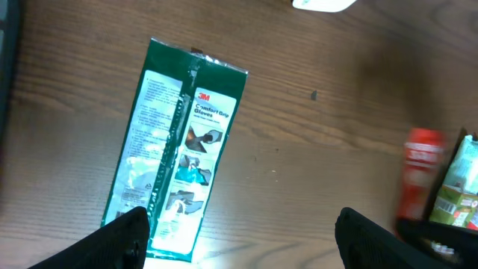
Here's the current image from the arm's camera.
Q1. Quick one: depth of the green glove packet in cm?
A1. 33.7 cm

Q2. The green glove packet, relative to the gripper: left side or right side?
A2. left

